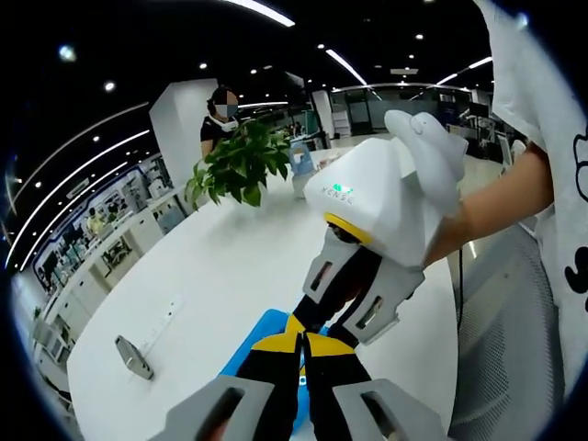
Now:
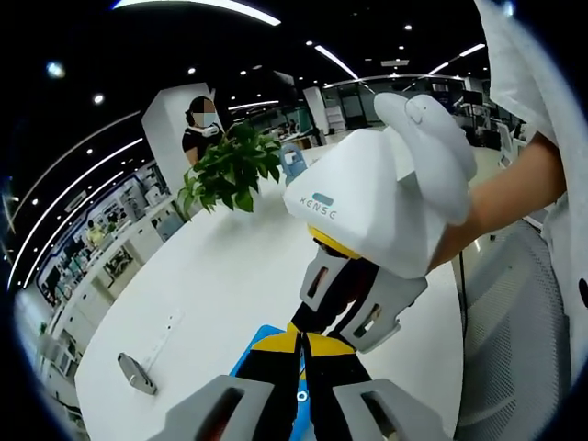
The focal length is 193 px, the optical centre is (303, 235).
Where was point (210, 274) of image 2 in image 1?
[214, 264]
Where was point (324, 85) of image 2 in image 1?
[333, 90]
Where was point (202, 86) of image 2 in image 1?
[212, 82]
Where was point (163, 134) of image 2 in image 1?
[170, 128]
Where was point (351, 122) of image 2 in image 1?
[357, 128]
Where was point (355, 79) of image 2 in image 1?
[363, 85]
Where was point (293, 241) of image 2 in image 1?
[299, 236]
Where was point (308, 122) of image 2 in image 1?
[315, 125]
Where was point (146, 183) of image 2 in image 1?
[149, 175]
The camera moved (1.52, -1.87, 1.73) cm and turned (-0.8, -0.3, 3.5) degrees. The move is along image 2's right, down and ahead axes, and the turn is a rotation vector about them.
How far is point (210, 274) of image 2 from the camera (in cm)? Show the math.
Same point in image 1: (214, 264)
Lens distortion: too large to triangulate
Depth ≈ 49.0 cm
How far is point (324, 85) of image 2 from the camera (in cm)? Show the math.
Same point in image 1: (333, 90)
Lens distortion: too large to triangulate
Depth ≈ 399.2 cm
